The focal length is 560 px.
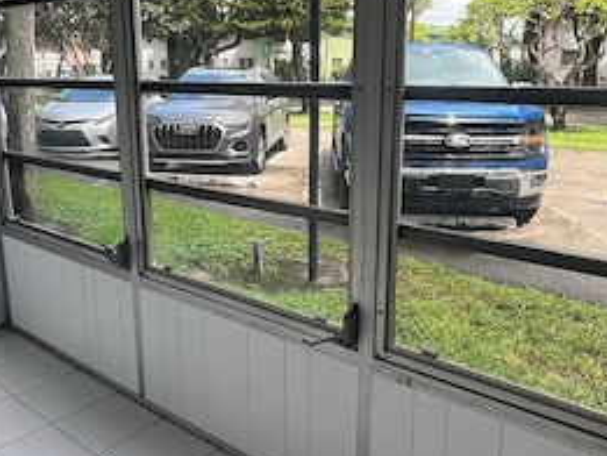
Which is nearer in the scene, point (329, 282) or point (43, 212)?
point (329, 282)

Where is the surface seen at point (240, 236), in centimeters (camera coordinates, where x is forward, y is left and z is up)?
(228, 26, -3)

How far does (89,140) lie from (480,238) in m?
1.86

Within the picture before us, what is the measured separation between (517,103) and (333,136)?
1.84 feet

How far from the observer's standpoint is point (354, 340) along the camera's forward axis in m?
1.75

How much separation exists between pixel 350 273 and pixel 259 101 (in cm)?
72

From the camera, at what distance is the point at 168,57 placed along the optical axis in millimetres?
2149

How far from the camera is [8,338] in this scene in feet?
10.5

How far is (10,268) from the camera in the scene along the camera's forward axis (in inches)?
124

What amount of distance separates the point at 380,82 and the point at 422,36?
0.17 m

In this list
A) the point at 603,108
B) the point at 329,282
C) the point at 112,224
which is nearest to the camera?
the point at 603,108

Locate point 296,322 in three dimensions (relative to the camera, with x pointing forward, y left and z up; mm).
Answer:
(1911, 29, -313)

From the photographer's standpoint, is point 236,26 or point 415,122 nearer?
point 415,122

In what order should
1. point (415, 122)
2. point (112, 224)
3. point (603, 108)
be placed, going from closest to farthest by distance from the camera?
1. point (603, 108)
2. point (415, 122)
3. point (112, 224)

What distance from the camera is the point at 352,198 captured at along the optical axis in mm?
1654

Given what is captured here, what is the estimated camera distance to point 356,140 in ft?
5.31

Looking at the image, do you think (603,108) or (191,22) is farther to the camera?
(191,22)

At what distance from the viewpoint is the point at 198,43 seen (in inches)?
82.7

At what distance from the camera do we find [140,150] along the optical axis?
223 cm

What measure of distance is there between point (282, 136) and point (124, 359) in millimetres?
1349

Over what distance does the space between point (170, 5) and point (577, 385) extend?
1904mm

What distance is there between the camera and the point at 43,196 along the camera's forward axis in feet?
9.82

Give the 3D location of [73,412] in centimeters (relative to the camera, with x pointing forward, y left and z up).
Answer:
(252, 104, -83)
